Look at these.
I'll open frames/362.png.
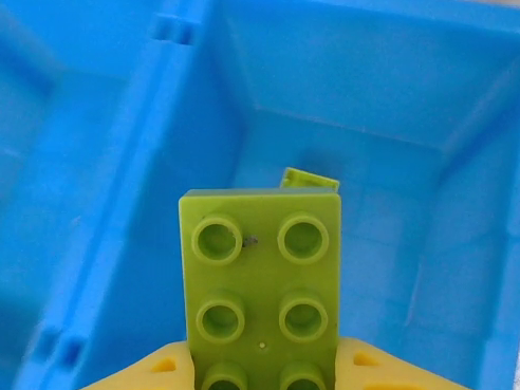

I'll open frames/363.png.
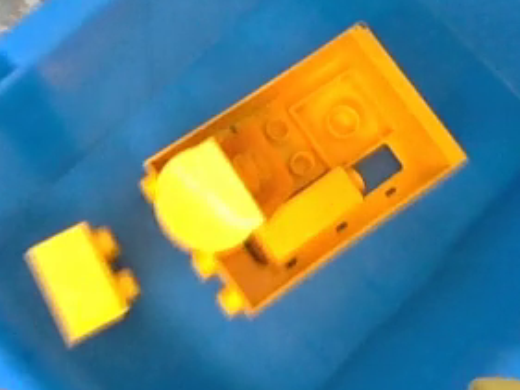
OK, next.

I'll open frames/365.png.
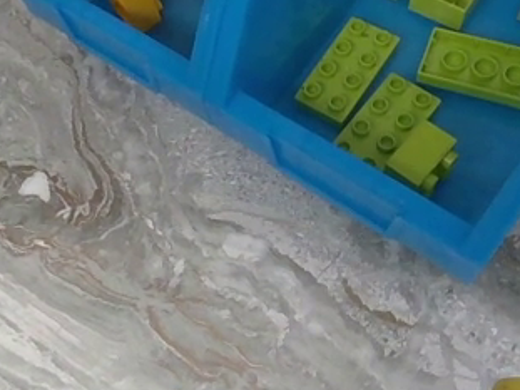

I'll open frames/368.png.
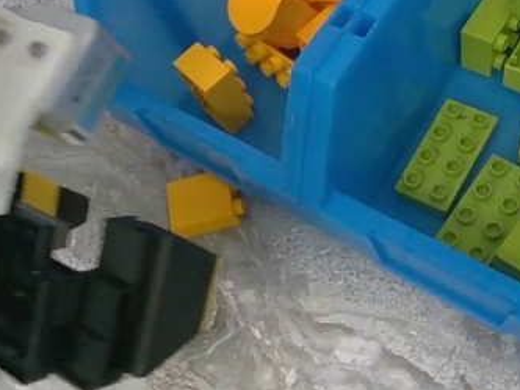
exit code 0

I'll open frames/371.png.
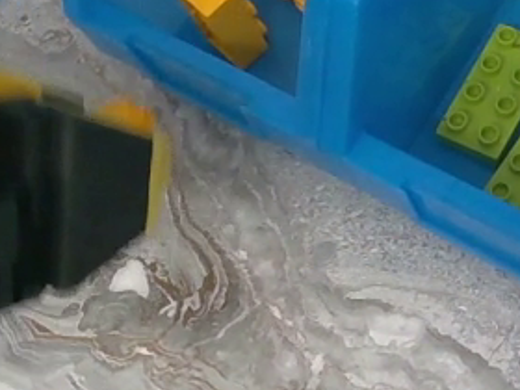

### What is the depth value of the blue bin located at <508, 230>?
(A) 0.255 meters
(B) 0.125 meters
A

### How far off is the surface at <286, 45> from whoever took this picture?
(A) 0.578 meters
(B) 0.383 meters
B

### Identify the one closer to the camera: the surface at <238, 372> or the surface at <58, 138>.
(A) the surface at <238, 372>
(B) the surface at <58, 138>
B

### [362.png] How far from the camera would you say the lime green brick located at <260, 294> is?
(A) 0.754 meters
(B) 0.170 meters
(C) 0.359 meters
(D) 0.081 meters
D

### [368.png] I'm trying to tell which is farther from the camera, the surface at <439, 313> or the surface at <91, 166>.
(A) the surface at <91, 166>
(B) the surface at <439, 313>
A

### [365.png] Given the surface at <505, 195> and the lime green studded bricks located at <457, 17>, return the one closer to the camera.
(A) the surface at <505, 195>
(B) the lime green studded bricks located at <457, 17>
A

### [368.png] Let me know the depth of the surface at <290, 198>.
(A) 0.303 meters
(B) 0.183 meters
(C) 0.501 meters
A

